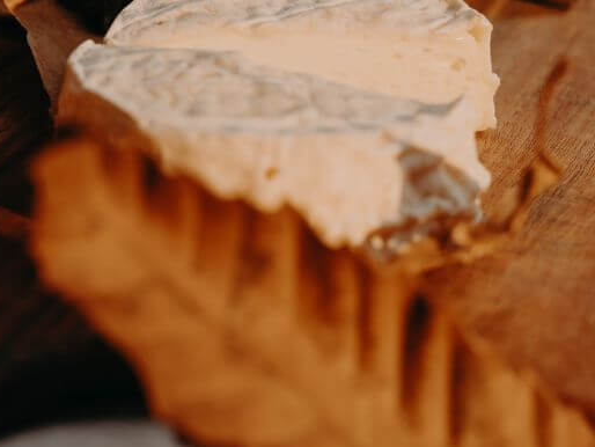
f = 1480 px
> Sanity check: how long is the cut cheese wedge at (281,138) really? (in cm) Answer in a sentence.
End to end, the cut cheese wedge at (281,138) spans about 9.0 centimetres.
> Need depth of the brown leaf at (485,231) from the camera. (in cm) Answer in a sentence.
In this image, the depth of the brown leaf at (485,231) is roughly 32.3 centimetres.
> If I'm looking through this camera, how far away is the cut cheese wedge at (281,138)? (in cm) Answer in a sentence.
From where the picture was taken, the cut cheese wedge at (281,138) is about 30.2 centimetres away.
